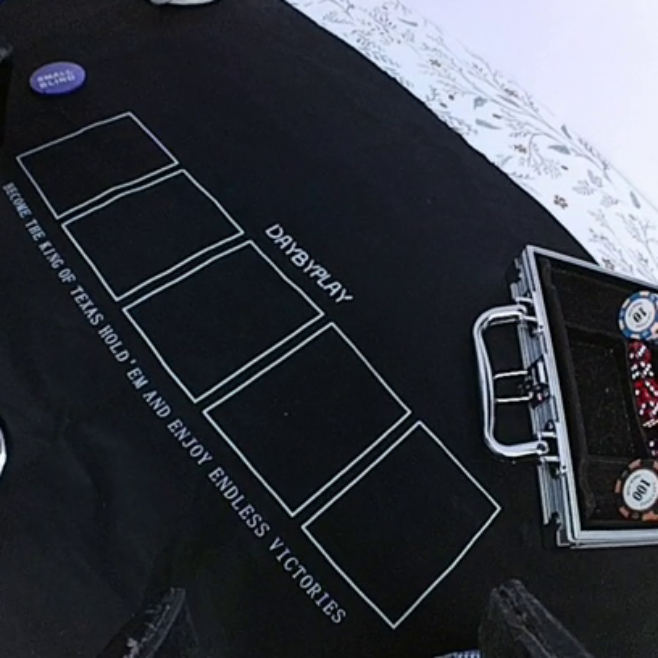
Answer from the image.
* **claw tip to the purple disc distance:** 442 mm
